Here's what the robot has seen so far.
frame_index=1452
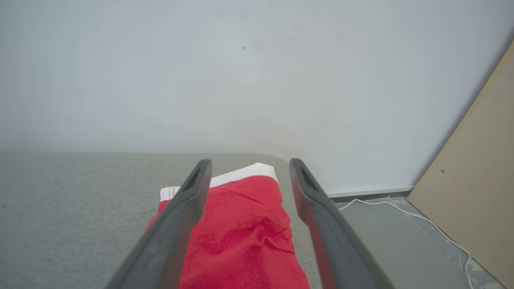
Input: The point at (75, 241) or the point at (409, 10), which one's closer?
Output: The point at (75, 241)
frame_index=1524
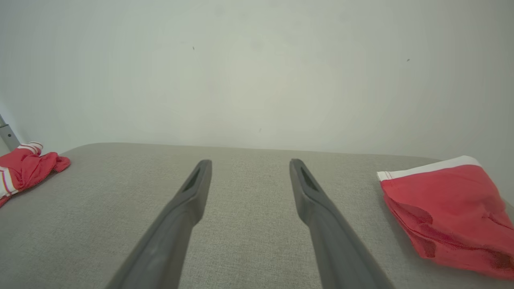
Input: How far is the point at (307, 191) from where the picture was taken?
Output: 8.6 cm
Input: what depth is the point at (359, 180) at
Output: 34.6 cm
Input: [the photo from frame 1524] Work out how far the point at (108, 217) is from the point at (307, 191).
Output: 33.0 cm
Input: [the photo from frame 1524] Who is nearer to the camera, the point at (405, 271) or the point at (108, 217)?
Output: The point at (405, 271)
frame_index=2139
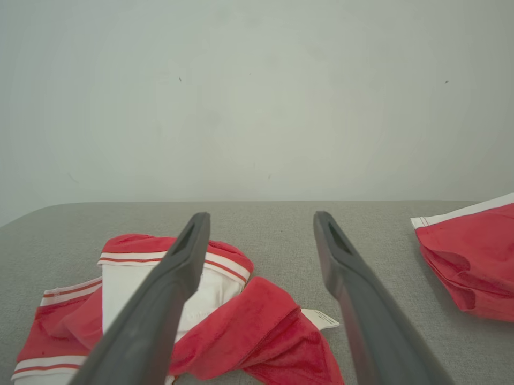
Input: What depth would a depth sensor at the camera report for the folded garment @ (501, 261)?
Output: 23.1 cm
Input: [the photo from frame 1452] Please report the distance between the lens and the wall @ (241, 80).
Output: 43.3 cm
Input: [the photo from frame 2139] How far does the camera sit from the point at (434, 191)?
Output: 56.7 cm
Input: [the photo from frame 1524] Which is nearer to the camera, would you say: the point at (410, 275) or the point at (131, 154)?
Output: The point at (410, 275)
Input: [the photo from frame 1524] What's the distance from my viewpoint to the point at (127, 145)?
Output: 53.3 cm
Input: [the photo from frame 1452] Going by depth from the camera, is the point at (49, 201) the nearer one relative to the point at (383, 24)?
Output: Yes
